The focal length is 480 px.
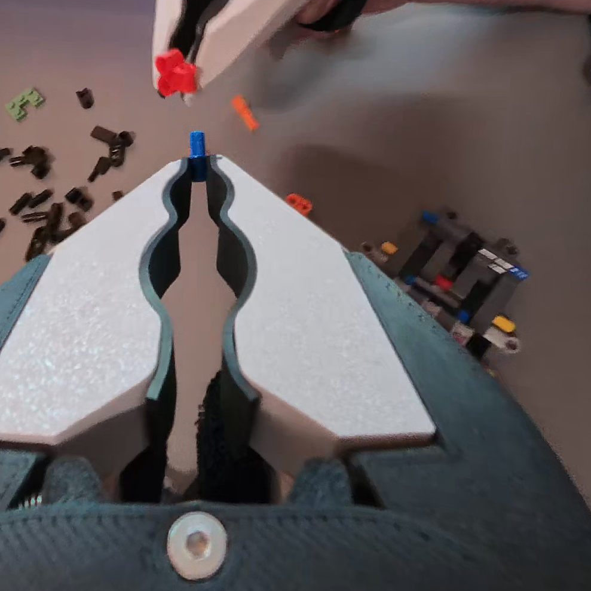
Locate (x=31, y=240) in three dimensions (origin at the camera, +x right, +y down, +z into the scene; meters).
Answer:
(-0.159, -0.033, 0.263)

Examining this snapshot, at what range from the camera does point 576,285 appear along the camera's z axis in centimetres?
28.7

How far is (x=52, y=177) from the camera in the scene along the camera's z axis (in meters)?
0.28

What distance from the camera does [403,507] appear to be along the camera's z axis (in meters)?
0.07

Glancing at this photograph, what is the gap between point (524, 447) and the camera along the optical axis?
7.3 centimetres

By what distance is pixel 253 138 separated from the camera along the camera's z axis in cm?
29.4

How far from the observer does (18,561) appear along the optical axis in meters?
0.05

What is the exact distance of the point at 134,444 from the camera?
0.242ft

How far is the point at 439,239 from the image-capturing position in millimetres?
281

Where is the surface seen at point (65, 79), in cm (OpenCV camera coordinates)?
(-16.1, -15.2, 29.5)

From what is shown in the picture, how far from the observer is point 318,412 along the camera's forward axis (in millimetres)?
72

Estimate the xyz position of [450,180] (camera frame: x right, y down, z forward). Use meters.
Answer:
(0.087, -0.071, 0.297)
